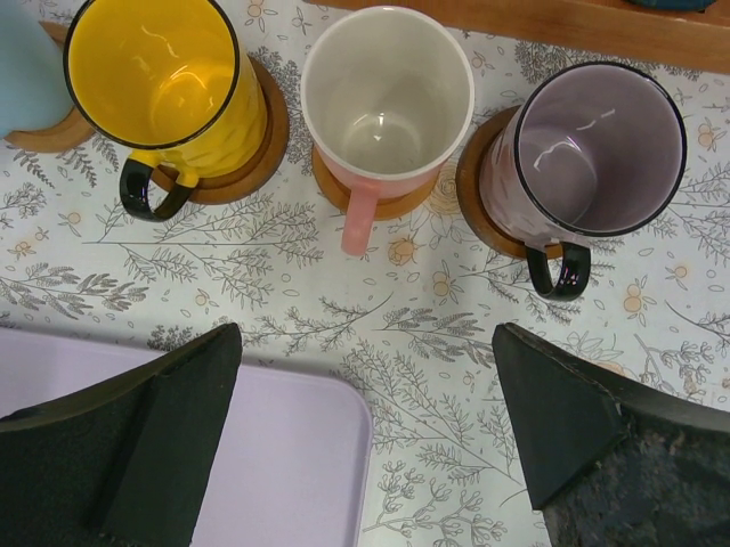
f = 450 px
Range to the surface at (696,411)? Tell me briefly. Depth: 7.5 centimeters.
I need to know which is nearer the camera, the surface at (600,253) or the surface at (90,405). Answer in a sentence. The surface at (90,405) is closer to the camera.
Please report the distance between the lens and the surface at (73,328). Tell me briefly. 31.3 centimeters, roughly.
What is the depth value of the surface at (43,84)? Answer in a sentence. The depth is 27.1 centimeters.
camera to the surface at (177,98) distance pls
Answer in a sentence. The surface at (177,98) sits about 29.5 centimeters away.
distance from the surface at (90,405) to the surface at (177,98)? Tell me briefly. Approximately 27.0 centimeters.
